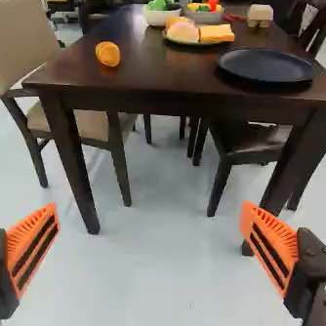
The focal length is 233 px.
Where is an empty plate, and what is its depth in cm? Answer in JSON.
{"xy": [267, 66], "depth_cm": 63.2}
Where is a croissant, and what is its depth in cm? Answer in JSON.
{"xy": [109, 54], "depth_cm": 63.5}
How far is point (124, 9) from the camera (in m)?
1.32
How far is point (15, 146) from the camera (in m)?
1.56
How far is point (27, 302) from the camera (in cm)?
84.4
